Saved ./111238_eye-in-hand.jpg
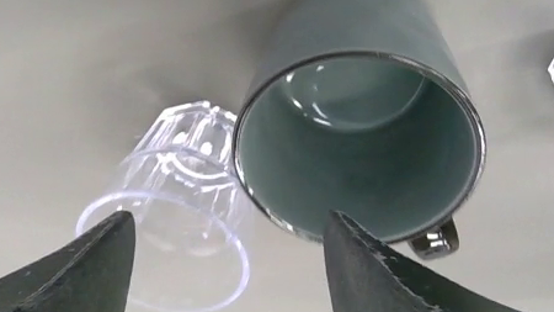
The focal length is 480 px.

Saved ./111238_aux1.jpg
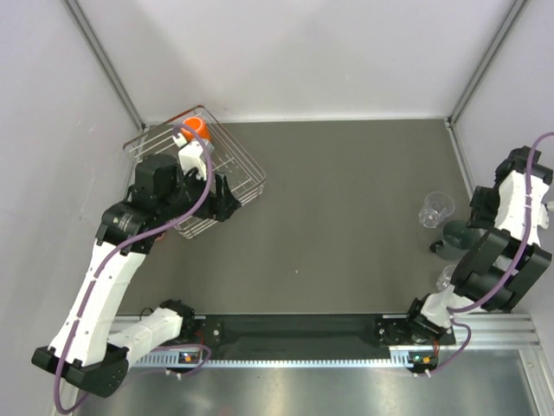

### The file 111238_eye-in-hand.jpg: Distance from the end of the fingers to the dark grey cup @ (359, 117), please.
128 mm.

